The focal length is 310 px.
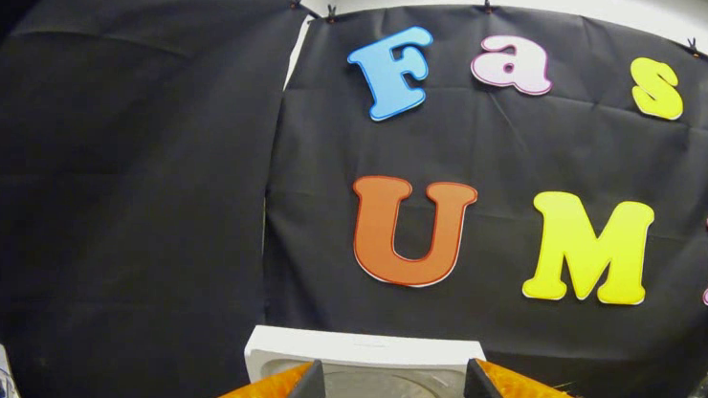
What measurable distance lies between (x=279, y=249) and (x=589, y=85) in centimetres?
97.1

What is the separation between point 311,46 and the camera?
890 millimetres

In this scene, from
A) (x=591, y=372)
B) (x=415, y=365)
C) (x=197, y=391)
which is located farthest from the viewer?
(x=197, y=391)

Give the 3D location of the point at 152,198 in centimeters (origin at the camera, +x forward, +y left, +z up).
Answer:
(58.3, 45.9, 1.7)

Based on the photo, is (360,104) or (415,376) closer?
(415,376)

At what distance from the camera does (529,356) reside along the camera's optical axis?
525 mm

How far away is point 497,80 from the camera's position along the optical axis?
2.185 ft

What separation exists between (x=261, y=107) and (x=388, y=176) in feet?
1.369

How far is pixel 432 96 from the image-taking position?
0.735 m

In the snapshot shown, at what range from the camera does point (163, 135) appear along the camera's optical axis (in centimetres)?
59.3

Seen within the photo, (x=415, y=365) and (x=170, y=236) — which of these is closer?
(x=415, y=365)

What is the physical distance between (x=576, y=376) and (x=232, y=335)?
896 millimetres

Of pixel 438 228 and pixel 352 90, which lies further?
pixel 352 90

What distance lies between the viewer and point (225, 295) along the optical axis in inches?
27.86

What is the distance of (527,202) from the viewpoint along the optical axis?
60.6cm

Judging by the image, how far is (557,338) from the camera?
51.1 centimetres

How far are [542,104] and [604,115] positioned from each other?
6.60 inches

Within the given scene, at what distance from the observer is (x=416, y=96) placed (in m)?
0.747

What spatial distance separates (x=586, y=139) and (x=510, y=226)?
31.8 cm

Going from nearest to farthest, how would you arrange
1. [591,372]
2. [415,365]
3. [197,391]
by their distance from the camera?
[415,365], [591,372], [197,391]

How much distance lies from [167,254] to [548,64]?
108.1cm

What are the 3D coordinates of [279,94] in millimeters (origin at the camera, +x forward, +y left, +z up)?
(832, 225, 348)

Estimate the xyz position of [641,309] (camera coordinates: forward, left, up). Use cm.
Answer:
(42.6, -66.0, -27.6)
